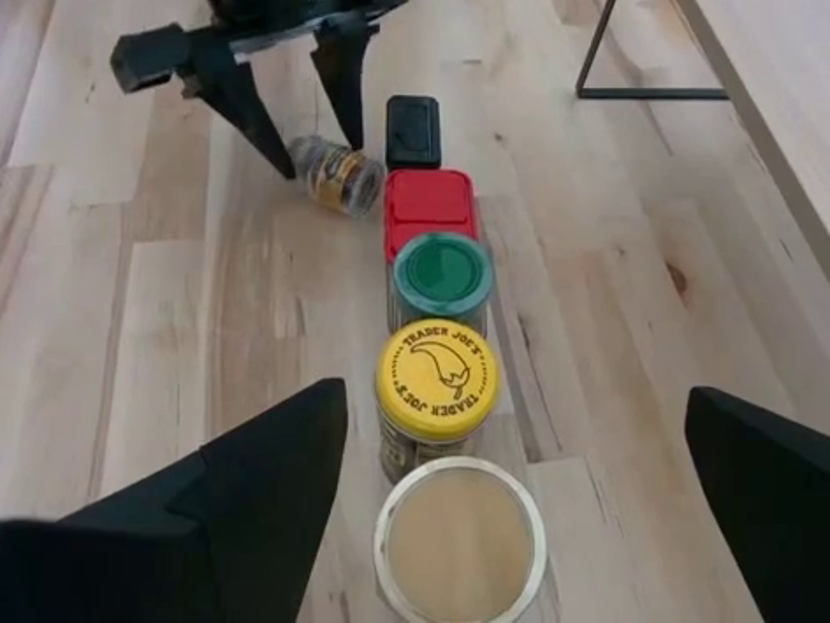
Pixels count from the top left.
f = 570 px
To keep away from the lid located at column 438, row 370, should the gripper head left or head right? right
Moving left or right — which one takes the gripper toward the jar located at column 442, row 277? left
